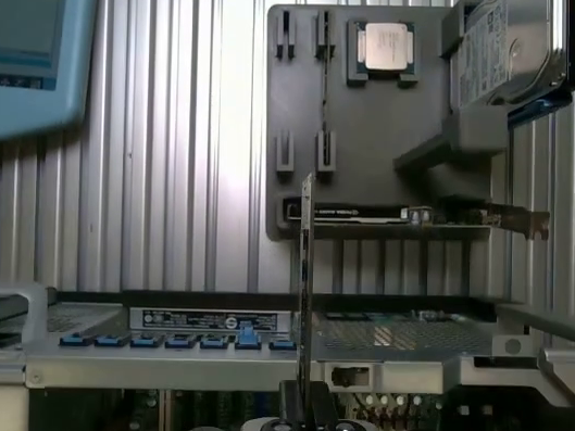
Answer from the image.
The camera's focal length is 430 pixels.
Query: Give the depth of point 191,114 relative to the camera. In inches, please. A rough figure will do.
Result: Roughly 16 inches.
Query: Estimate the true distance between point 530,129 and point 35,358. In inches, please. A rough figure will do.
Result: Roughly 18 inches in a straight line.
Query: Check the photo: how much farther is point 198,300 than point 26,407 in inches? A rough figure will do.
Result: 6 inches farther.
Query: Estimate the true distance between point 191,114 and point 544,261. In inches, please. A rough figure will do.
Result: 14 inches or so.
